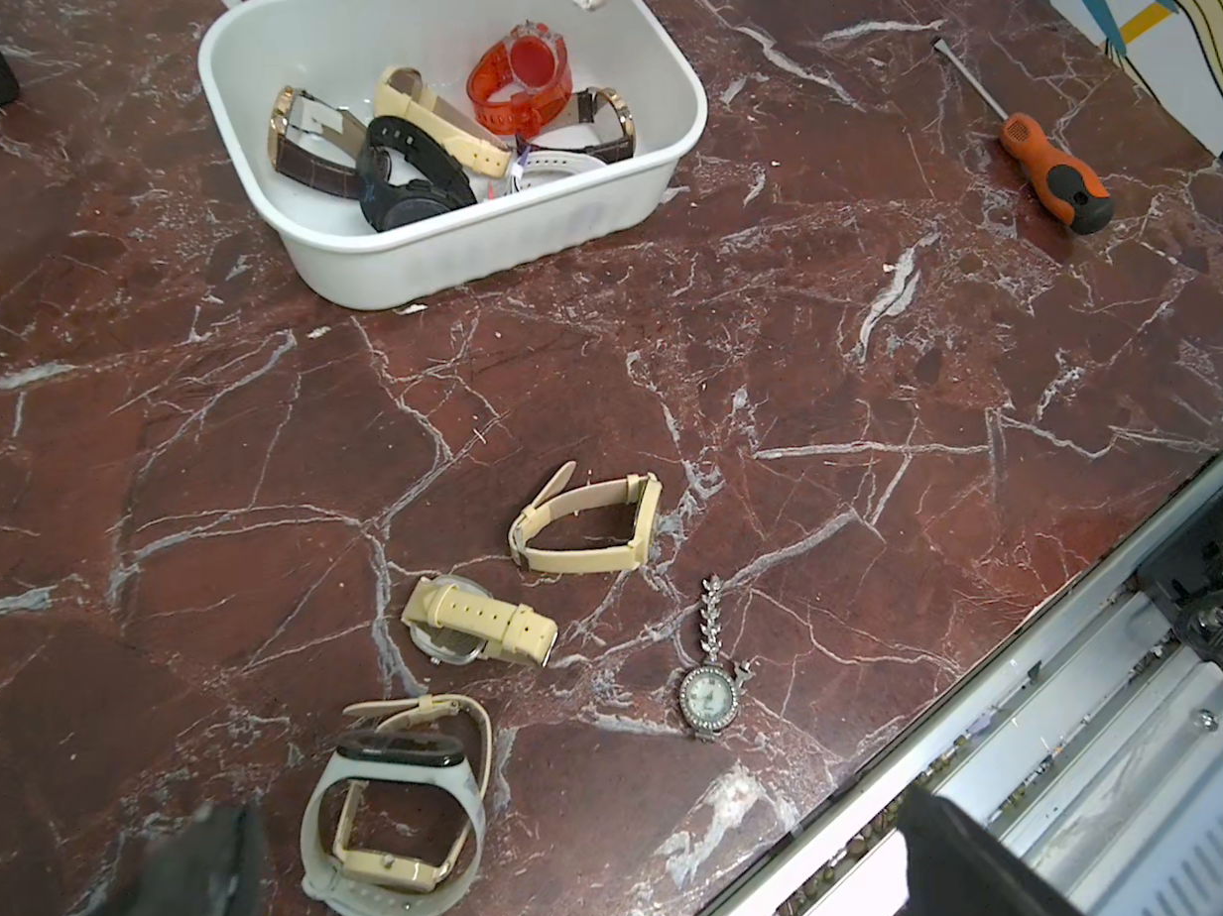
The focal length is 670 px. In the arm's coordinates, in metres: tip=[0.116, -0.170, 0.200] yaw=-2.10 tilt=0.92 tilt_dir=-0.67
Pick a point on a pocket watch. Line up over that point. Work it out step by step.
Pocket watch: at (709, 689)
Going straight down, the gripper lands at: (490, 798)
Error right in the picture ≈ 0.094 m
Error up in the picture ≈ 0.041 m
Picture right, in the arm's axes = (cos(yaw), sin(yaw)) = (cos(-2.10), sin(-2.10)) = (-0.505, -0.863)
Picture up, in the arm's axes = (-sin(yaw), cos(yaw)) = (0.863, -0.505)
Move = error right × picture right + error up × picture up = 0.094 × (-0.505, -0.863) + 0.041 × (0.863, -0.505) = (-0.012, -0.102) m
New position = tip + move = (0.116, -0.170) + (-0.012, -0.102) = (0.104, -0.272) m
Distance to move = √((-0.012)² + (-0.102)²) = 0.103 m
Lined up to begin with (within 0.02 m)? 0.103 ≥ 0.02, so no
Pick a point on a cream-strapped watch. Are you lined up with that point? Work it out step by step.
Cream-strapped watch: at (629, 491)
Going straight down, the gripper lands at: (490, 798)
Error right in the picture ≈ 0.058 m
Error up in the picture ≈ 0.124 m
Picture right, in the arm's axes = (cos(yaw), sin(yaw)) = (cos(-2.10), sin(-2.10)) = (-0.505, -0.863)
Picture up, in the arm's axes = (-sin(yaw), cos(yaw)) = (0.863, -0.505)
Move = error right × picture right + error up × picture up = 0.058 × (-0.505, -0.863) + 0.124 × (0.863, -0.505) = (0.078, -0.113) m
New position = tip + move = (0.116, -0.170) + (0.078, -0.113) = (0.194, -0.283) m
Distance to move = √(0.078² + (-0.113)²) = 0.137 m
Lined up (within 0.02 m)? 0.137 ≥ 0.02, so no
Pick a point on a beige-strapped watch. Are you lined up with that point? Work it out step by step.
Beige-strapped watch: at (471, 619)
Going straight down, the gripper lands at: (490, 798)
Error right in the picture ≈ -0.013 m
Error up in the picture ≈ 0.061 m
Picture right, in the arm's axes = (cos(yaw), sin(yaw)) = (cos(-2.10), sin(-2.10)) = (-0.505, -0.863)
Picture up, in the arm's axes = (-sin(yaw), cos(yaw)) = (0.863, -0.505)
Move = error right × picture right + error up × picture up = -0.013 × (-0.505, -0.863) + 0.061 × (0.863, -0.505) = (0.059, -0.020) m
New position = tip + move = (0.116, -0.170) + (0.059, -0.020) = (0.175, -0.190) m
Distance to move = √(0.059² + (-0.020)²) = 0.062 m
Lined up (within 0.02 m)? 0.062 ≥ 0.02, so no
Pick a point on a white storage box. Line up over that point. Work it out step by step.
White storage box: at (318, 37)
Going straight down, the gripper lands at: (490, 798)
Error right in the picture ≈ -0.116 m
Error up in the picture ≈ 0.357 m
Picture right, in the arm's axes = (cos(yaw), sin(yaw)) = (cos(-2.10), sin(-2.10)) = (-0.505, -0.863)
Picture up, in the arm's axes = (-sin(yaw), cos(yaw)) = (0.863, -0.505)
Move = error right × picture right + error up × picture up = -0.116 × (-0.505, -0.863) + 0.357 × (0.863, -0.505) = (0.367, -0.080) m
New position = tip + move = (0.116, -0.170) + (0.367, -0.080) = (0.483, -0.250) m
Distance to move = √(0.367² + (-0.080)²) = 0.376 m
Lined up to begin with (within 0.02 m)? 0.376 ≥ 0.02, so no
